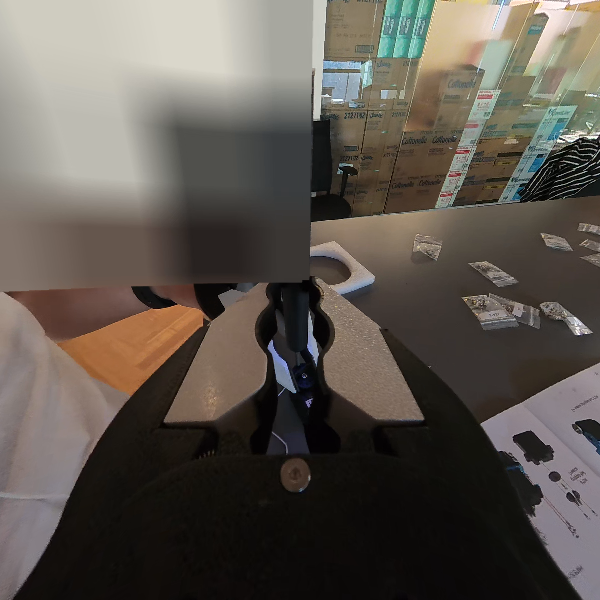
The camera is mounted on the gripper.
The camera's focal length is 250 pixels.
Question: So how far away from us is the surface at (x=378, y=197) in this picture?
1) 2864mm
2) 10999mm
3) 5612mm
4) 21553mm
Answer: 1) 2864mm

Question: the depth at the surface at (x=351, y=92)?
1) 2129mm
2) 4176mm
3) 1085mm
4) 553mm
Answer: 1) 2129mm

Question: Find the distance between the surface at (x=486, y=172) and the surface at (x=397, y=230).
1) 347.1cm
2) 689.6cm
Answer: 1) 347.1cm

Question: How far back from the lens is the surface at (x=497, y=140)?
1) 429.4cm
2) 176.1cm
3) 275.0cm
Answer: 3) 275.0cm

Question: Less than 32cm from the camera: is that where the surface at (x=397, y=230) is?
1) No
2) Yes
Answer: 1) No

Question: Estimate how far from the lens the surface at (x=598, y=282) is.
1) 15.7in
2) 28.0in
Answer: 1) 15.7in

